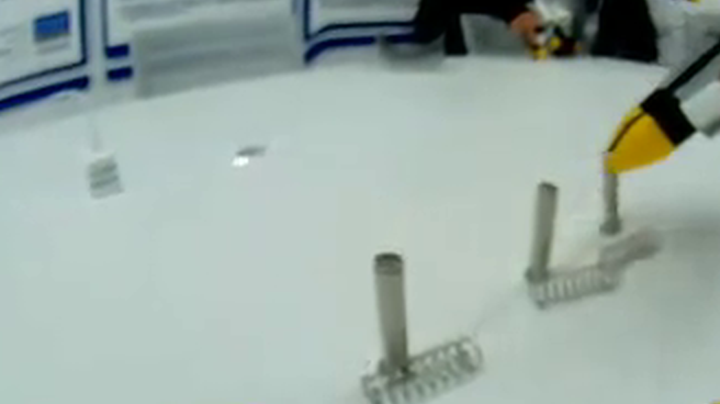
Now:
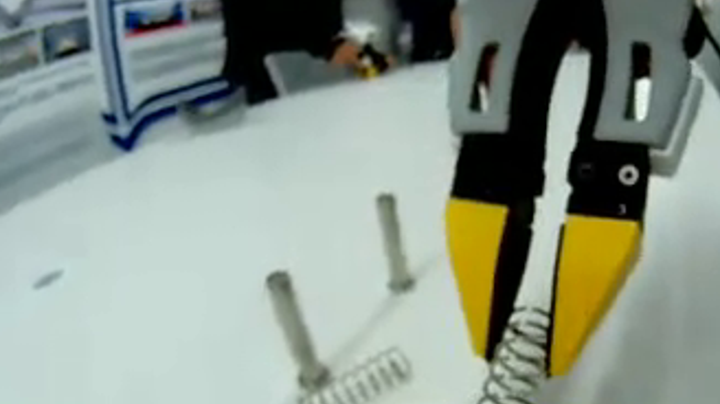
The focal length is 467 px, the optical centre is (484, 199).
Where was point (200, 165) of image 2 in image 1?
[401, 95]
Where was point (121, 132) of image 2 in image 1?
[300, 49]
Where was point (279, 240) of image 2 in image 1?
[495, 171]
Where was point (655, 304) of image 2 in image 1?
out of view
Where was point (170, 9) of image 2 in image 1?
out of view
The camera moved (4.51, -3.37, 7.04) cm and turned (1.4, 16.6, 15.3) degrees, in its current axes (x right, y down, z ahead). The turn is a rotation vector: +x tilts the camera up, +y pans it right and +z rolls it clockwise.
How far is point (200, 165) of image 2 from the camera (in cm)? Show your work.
Match in image 1: (401, 95)
Lens distortion: too large to triangulate
Depth by eye: about 62.0 cm
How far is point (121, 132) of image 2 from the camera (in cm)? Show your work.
Match in image 1: (300, 49)
Lens distortion: too large to triangulate
Depth by eye: about 169.0 cm
